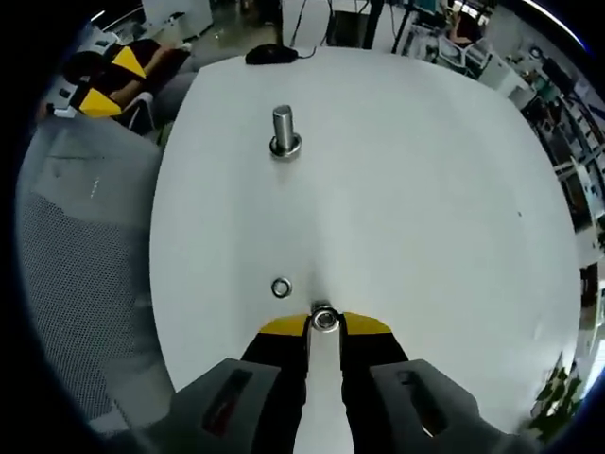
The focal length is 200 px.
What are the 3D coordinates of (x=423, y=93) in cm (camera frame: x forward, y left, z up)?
(29.9, -21.7, 27.2)

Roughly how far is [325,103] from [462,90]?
0.441 meters

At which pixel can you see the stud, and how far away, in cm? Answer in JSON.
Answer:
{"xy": [322, 312], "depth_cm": 12.1}

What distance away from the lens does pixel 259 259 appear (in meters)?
0.187

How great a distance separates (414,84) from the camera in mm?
306

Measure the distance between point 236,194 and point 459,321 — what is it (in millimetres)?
303

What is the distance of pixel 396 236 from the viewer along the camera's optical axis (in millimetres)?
202

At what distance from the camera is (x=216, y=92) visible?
26.6 cm

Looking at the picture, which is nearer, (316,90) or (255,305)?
(255,305)

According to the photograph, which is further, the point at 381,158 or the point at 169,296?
the point at 381,158

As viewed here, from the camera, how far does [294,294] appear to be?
180mm

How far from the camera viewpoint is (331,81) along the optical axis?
281mm

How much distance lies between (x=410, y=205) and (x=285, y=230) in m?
0.145

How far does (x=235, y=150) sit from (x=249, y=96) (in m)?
0.119

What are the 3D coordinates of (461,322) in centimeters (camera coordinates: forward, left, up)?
(17.5, -17.5, -11.7)

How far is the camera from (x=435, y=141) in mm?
253

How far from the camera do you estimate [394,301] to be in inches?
7.16

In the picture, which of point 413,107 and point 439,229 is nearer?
point 439,229
